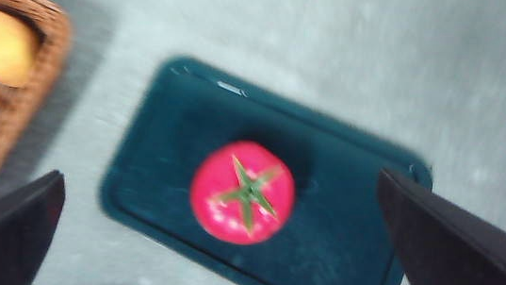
**In the wrist cam, what up/down offset separates the end effector's pointing axis from the tomato?
Options: up by 0.115 meters | down by 0.115 meters**
down by 0.115 meters

**Calculate the end-effector-frame translation, excluding approach, that aligns the gripper with the tray at [329, 260].
Options: left by 0.091 meters, down by 0.199 meters | right by 0.091 meters, down by 0.199 meters | right by 0.091 meters, up by 0.199 meters | left by 0.091 meters, up by 0.199 meters**
right by 0.091 meters, down by 0.199 meters

**What distance along the pointing axis separates the jaws from the tray at [329, 260]?
Options: 0.176 meters | 1.267 meters | 0.656 meters | 0.339 meters**
0.176 meters

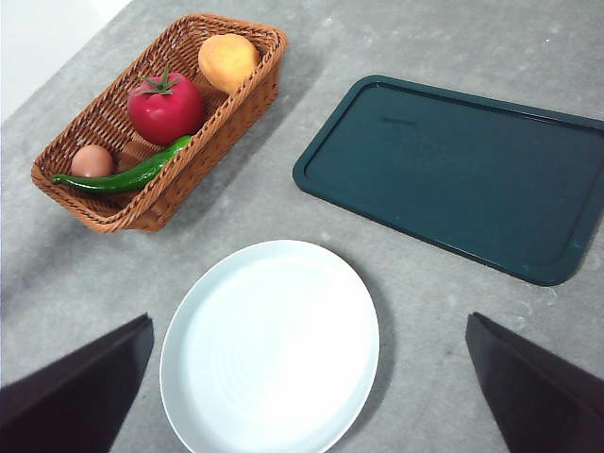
**In the wrist cam, what up/down offset separates the end effector's pointing axis from the tomato?
Options: up by 0.029 meters | down by 0.029 meters**
up by 0.029 meters

**What distance along the pointing axis separates the jaws from the tomato?
Options: 0.195 meters | 0.055 meters | 0.369 meters | 0.103 meters**
0.369 meters

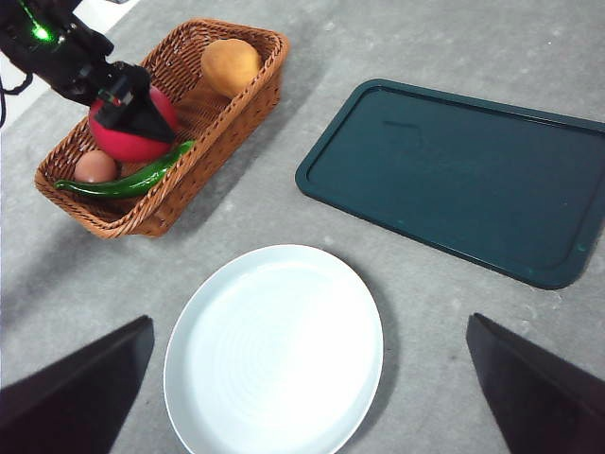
**In the wrist cam, what up/down offset separates the end effector's pointing axis from the wicker basket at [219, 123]?**
Up by 0.012 meters

**What distance along the pointing axis separates the jaws from the wicker basket?
Options: 0.337 meters | 0.169 meters**
0.337 meters

